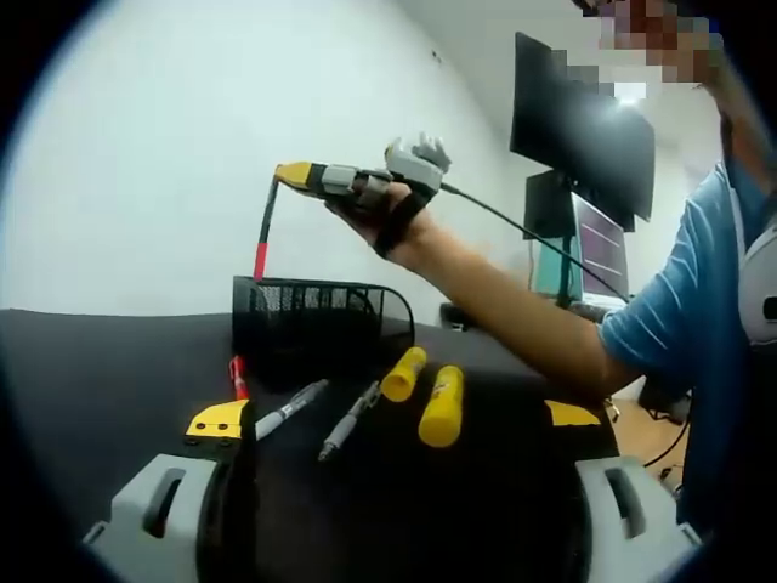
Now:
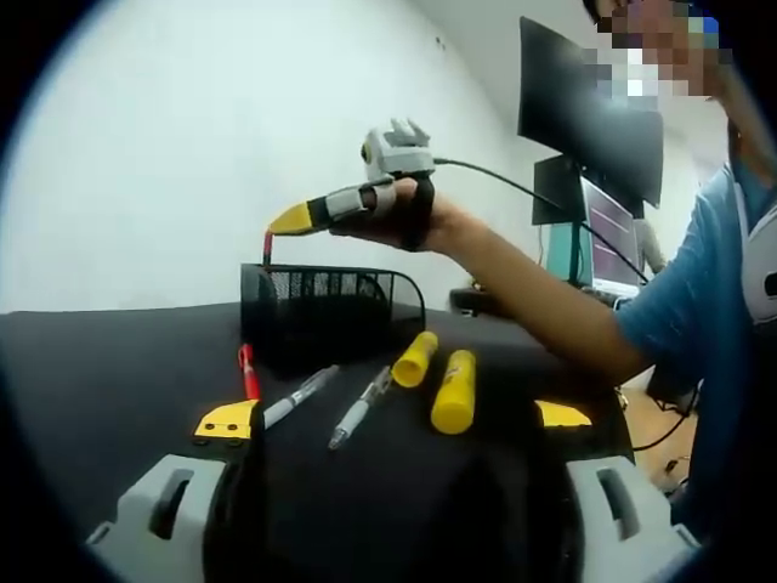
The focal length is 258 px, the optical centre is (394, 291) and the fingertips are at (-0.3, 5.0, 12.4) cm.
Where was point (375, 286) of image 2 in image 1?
[365, 301]
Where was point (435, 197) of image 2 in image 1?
[421, 211]
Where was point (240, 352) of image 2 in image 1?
[232, 364]
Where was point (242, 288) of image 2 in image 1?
[234, 299]
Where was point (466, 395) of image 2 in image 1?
[453, 410]
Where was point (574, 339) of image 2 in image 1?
[557, 354]
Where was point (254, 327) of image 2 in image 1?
[245, 339]
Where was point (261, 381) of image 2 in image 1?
[252, 394]
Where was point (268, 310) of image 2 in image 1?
[260, 320]
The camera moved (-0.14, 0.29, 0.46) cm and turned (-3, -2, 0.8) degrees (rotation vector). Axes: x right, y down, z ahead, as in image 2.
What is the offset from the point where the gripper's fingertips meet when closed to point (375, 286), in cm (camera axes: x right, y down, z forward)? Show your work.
In image 1: (365, 301)
Lens distortion: small
With the camera's turn undone = (365, 301) rotated by (3, 2, -0.8) degrees = (374, 288)
Parallax in y = 288 - 286 = 2 px, too small to triangulate
Depth ≈ 37.8 cm
Right of the camera = (x - centre x) · depth / focal length = (375 - 394) · 37.8 / 258 = -2.8 cm
Down from the camera = (y - centre y) · depth / focal length = (286 - 291) · 37.8 / 258 = -0.7 cm
From the fingertips = (right, down, depth) - fingertips = (-2.8, -0.7, 37.8) - (-0.3, 5.0, 12.4) = (-2.5, -5.7, 25.4) cm
Between the fingers? no
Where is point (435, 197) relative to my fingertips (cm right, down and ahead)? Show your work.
In image 1: (421, 211)
Lens distortion: small
With the camera's turn undone = (421, 211) rotated by (3, 2, -0.8) degrees = (429, 195)
Parallax in x = 429 - 435 = -6 px, too small to triangulate
Depth ≈ 26.2 cm
Right of the camera ≈ 4.4 cm
Down from the camera ≈ -10.1 cm
From the fingertips = (right, down, depth) - fingertips = (4.4, -10.1, 26.2) - (-0.3, 5.0, 12.4) = (4.7, -15.1, 13.8) cm
Between the fingers? no
